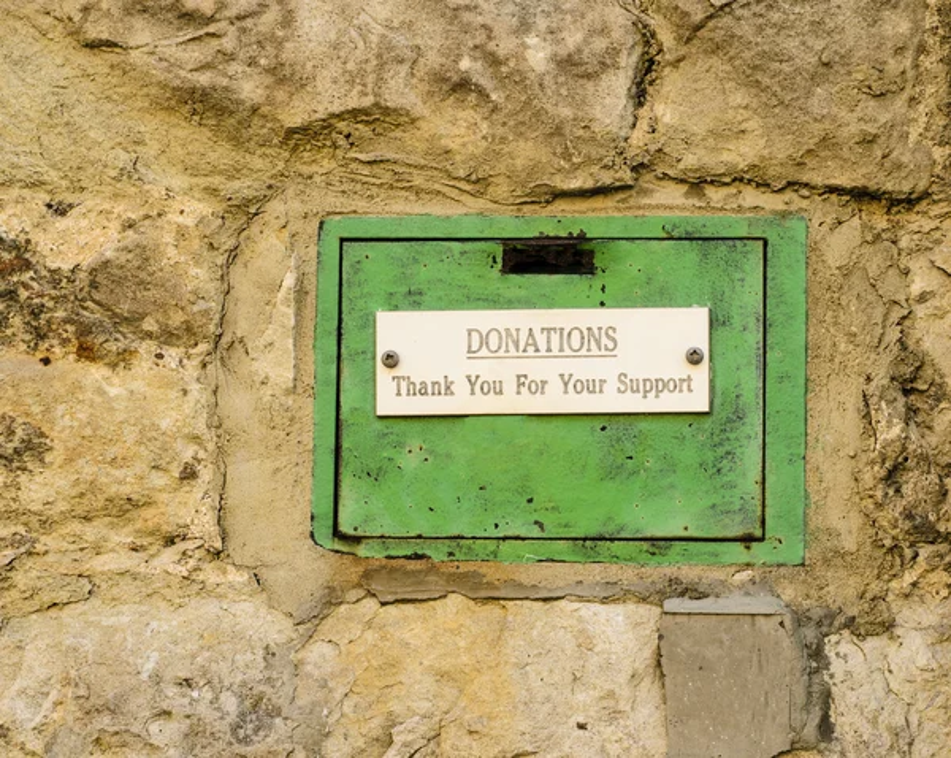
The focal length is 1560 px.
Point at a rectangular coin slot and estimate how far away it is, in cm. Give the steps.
Position in the image: (547, 257)
Endpoints: (503, 256), (593, 257)
Apparent span = sqrt((593 - 503)**2 + (257 - 256)**2) = 90 px
Physical span ~ 4.1 cm
Distance = focal length * physical span / apparent span = 1560 * 4.1 / 90 = 71.1 cm
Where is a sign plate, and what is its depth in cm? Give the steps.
Position in the image: (544, 362)
Endpoints: (379, 362), (709, 359)
Apparent span = sqrt((709 - 379)**2 + (362 - 359)**2) = 330 px
Physical span ~ 14.9 cm
Distance = focal length * physical span / apparent span = 1560 * 14.9 / 330 = 70.4 cm
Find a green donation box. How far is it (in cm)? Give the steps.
Position in the image: (560, 387)
Endpoints: (317, 387), (802, 392)
Apparent span = sqrt((802 - 317)**2 + (392 - 387)**2) = 485 px
Physical span ~ 22.0 cm
Distance = focal length * physical span / apparent span = 1560 * 22.0 / 485 = 70.8 cm
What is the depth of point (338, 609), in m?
0.707
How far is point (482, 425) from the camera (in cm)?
70.8
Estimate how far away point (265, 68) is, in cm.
70.6
